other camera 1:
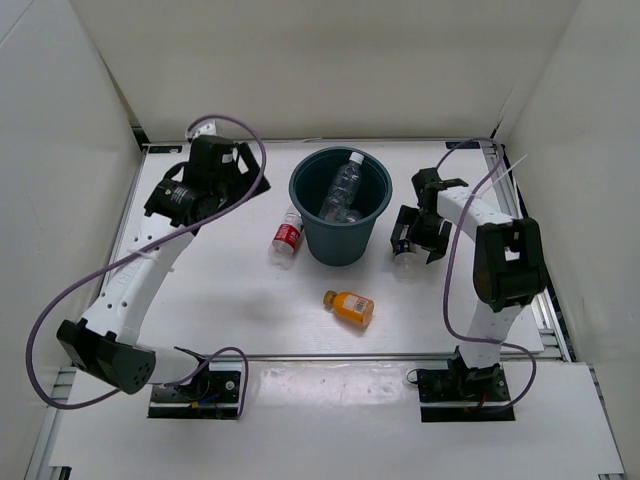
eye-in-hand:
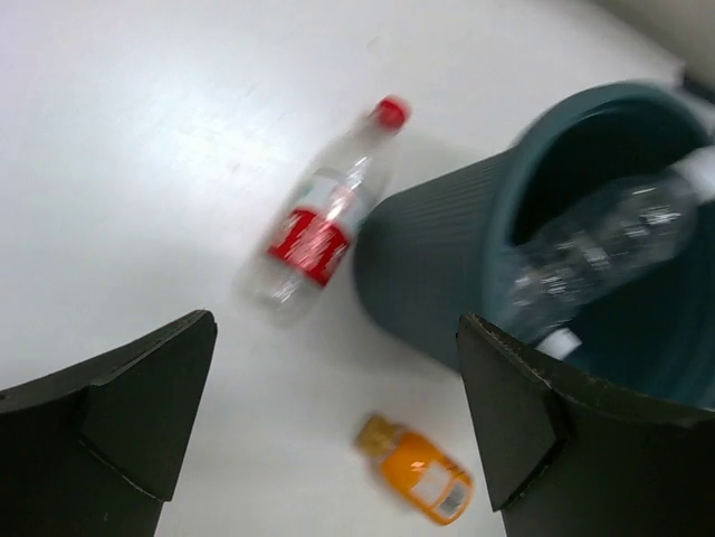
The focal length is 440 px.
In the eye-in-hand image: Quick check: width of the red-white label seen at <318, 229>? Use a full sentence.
The red-white label seen at <318, 229> is approximately 58 mm in width.

